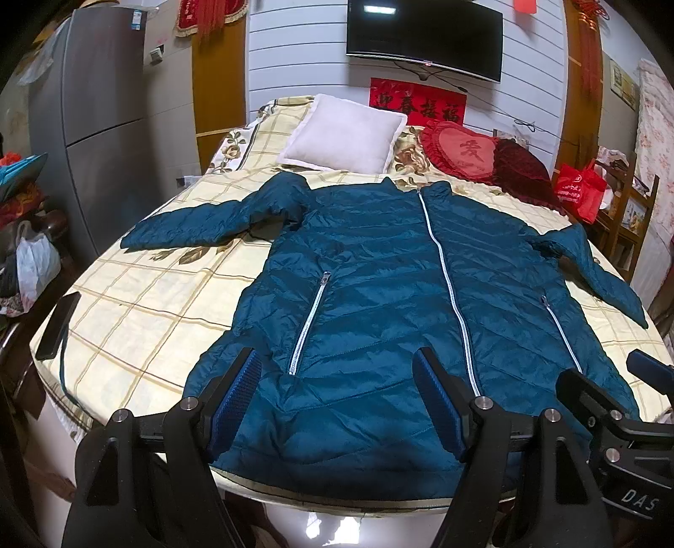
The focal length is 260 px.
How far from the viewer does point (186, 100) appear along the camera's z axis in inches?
40.61

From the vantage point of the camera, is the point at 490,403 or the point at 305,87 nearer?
the point at 490,403

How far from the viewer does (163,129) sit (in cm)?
114.6

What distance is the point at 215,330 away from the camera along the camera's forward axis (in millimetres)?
295

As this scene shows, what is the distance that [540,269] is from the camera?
1.226ft

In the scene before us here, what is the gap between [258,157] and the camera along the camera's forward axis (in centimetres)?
93.4

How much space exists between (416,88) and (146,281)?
4.376 feet

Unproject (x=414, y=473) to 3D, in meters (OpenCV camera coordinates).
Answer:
(0.059, 0.146, 0.154)

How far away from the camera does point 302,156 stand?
0.851 m

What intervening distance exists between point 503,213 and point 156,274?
79.1 cm

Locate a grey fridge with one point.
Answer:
(105, 126)

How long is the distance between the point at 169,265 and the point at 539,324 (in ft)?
1.986

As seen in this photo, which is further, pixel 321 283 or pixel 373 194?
pixel 373 194

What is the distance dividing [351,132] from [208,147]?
35.55 inches

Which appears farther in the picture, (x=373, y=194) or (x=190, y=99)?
(x=190, y=99)

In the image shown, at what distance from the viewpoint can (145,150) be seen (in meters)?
1.158

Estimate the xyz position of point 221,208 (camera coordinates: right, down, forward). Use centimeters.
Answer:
(-25.6, -16.5, 51.9)

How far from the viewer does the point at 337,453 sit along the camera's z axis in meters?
0.167
